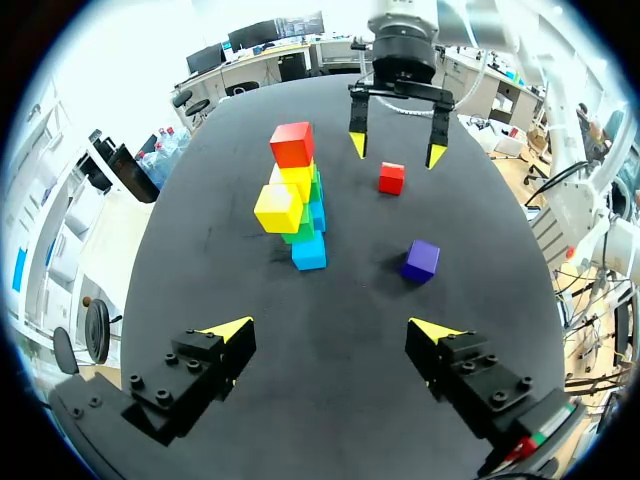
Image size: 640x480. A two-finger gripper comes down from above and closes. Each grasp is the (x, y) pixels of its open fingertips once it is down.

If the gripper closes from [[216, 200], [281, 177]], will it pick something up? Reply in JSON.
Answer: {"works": false, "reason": "finger_hits_object"}

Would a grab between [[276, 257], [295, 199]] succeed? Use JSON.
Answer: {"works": false, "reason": "finger_hits_object"}

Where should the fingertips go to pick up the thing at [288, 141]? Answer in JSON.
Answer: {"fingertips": [[256, 164], [335, 162]]}

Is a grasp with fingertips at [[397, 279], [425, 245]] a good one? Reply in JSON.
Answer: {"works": true}

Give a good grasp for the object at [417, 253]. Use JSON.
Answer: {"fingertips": [[395, 256], [439, 273]]}

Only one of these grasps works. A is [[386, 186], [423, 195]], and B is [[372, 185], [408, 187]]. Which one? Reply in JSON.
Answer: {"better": "B", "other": "finger_hits_object"}

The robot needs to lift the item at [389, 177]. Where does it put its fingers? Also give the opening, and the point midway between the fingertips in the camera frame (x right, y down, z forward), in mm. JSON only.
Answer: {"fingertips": [[372, 179], [409, 187]], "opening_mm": 52, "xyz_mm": [82, -83, 268]}

